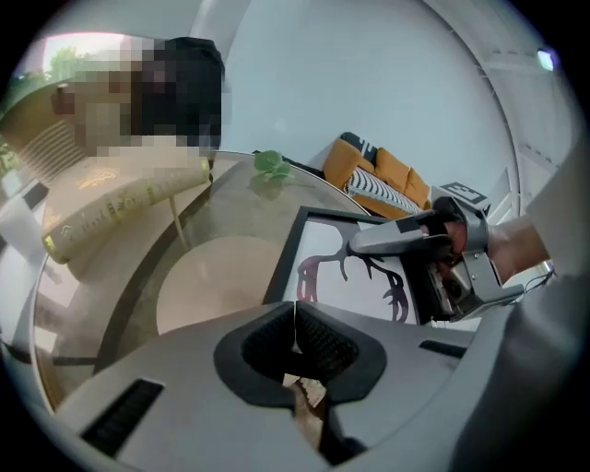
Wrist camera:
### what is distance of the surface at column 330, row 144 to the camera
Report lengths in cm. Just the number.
142.2

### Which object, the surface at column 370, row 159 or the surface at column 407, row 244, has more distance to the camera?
surface at column 370, row 159

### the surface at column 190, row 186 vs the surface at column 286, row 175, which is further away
surface at column 286, row 175

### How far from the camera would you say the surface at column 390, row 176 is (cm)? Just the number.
134.5

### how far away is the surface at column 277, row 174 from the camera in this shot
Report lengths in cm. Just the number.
27.5

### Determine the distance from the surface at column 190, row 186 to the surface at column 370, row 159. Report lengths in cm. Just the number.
178.8

